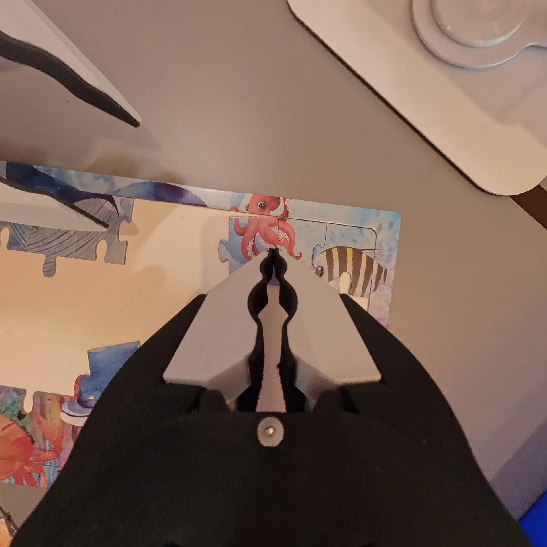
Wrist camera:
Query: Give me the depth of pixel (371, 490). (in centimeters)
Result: 4 cm
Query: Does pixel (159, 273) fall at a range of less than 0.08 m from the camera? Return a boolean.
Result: False
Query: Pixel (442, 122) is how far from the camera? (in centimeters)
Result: 16 cm
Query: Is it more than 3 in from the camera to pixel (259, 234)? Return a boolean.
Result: True
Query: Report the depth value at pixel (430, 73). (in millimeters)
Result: 157 mm
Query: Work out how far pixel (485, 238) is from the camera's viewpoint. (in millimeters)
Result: 157 mm
